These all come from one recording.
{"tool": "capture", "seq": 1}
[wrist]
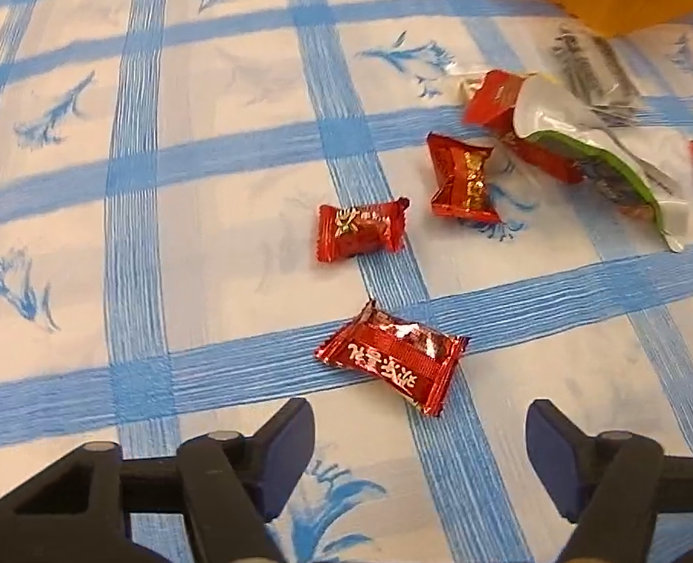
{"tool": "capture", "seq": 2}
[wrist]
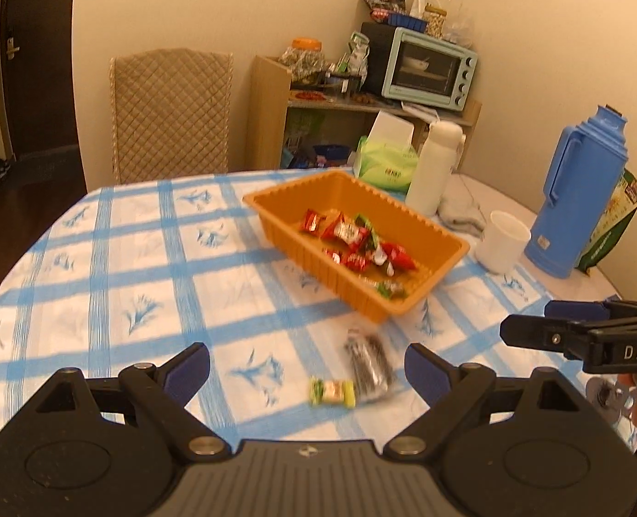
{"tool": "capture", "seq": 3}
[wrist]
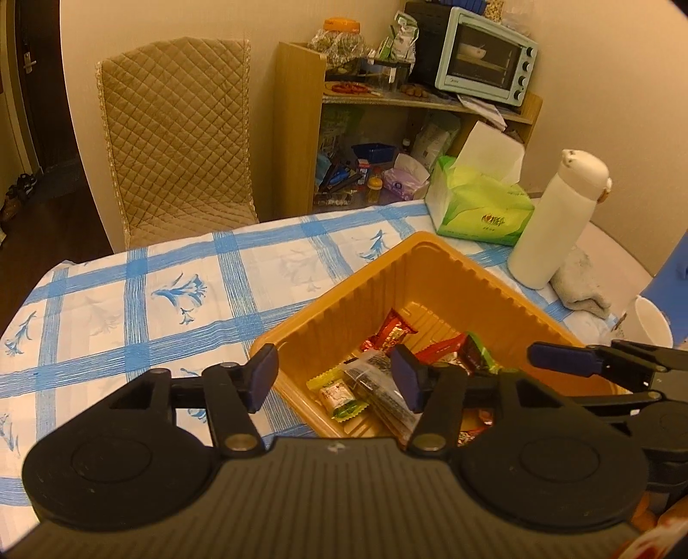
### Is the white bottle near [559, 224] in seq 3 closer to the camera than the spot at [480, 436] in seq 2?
no

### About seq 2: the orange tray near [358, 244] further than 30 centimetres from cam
yes

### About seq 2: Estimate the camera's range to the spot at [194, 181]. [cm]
62.3

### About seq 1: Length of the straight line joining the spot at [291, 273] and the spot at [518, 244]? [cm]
10.8

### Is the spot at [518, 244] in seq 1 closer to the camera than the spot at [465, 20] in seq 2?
yes

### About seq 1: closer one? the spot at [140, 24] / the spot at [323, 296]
spot at [323, 296]

